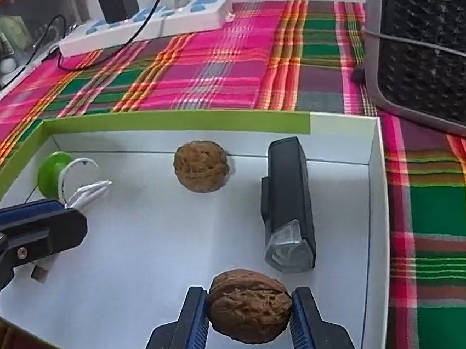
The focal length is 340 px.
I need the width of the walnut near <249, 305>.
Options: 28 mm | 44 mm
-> 28 mm
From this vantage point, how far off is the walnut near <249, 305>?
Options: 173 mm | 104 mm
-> 104 mm
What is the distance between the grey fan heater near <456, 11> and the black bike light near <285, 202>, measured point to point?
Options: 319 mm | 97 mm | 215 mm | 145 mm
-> 145 mm
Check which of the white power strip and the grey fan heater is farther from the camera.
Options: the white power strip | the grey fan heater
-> the white power strip
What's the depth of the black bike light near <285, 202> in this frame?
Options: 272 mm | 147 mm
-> 147 mm
